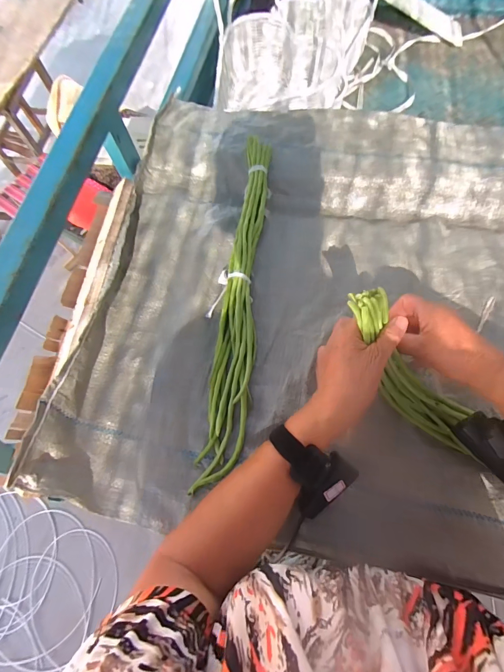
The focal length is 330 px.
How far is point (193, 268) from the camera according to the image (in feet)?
1.61

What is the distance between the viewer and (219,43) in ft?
2.46

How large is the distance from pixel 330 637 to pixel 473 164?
60.4cm

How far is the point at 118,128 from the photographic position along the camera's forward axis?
0.48m

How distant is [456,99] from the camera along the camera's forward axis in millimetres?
973

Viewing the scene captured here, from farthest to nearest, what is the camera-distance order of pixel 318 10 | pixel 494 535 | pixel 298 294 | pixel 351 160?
pixel 318 10 > pixel 351 160 > pixel 298 294 > pixel 494 535

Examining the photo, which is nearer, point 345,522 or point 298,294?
point 345,522

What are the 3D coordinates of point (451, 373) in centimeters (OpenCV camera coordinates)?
(20.0, 3.7, 33.4)

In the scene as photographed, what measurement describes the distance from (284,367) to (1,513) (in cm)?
127.6

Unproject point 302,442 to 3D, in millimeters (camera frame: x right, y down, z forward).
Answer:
(47, 101, 314)

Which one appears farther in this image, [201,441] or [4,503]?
[4,503]

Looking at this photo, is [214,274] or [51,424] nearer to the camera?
[51,424]

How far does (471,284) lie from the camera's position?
0.45 m

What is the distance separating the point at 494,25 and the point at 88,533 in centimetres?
209.5

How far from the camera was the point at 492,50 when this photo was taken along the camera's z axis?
101.8cm

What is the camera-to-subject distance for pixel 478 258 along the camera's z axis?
46.3cm

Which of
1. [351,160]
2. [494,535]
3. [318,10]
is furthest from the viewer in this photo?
[318,10]

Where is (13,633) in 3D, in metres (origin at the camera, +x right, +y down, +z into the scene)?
(-0.732, 0.912, 1.021)

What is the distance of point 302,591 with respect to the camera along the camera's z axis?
0.24m

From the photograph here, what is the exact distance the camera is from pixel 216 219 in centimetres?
52.2

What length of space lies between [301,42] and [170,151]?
1.665 ft

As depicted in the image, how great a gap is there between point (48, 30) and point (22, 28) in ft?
0.34

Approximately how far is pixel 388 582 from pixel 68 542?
4.015ft
